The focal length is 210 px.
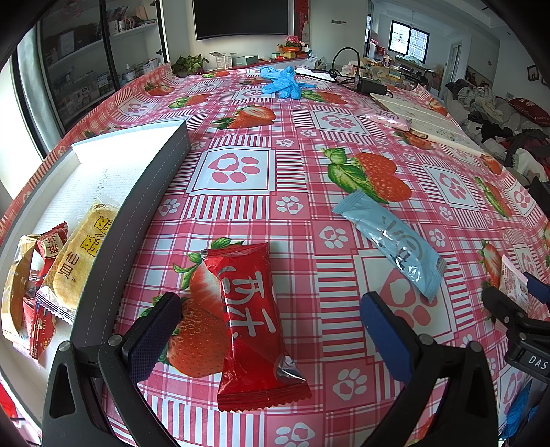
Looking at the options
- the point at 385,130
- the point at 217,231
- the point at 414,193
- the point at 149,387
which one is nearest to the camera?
the point at 149,387

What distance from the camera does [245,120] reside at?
0.244 meters

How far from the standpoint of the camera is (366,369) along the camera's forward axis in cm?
8.8

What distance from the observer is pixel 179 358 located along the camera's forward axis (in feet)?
0.302

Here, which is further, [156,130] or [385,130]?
[385,130]

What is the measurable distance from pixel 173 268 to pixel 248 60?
2609 millimetres

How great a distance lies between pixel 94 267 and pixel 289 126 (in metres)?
0.244

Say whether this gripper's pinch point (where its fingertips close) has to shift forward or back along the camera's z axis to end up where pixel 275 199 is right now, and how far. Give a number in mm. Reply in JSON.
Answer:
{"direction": "forward", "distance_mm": 28}

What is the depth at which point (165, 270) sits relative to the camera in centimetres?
12.3

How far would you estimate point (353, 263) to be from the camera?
0.414 ft

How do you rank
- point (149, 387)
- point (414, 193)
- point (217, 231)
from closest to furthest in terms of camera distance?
point (149, 387) → point (217, 231) → point (414, 193)

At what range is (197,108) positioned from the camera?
29.1 cm

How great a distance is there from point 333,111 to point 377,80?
3.825 feet

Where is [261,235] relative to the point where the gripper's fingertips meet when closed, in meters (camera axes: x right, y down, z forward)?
(-0.006, -0.035, 0.009)

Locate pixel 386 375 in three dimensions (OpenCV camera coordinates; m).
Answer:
(0.064, 0.077, 0.084)

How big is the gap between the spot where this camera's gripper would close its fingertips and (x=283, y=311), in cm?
2.3

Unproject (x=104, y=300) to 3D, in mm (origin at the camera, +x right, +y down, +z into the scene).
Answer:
(-98, 39, 92)

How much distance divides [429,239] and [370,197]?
0.063 metres

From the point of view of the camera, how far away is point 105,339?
8.9 cm

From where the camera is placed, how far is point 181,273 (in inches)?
4.81

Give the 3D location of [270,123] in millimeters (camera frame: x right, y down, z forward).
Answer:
(0, -138, 238)

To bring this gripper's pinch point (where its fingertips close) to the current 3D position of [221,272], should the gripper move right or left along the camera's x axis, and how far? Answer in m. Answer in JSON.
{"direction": "left", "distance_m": 0.024}

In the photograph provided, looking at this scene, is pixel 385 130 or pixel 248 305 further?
pixel 385 130

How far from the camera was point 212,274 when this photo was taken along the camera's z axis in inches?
4.84

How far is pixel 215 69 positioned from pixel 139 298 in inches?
94.36

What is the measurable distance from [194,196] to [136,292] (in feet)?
0.284
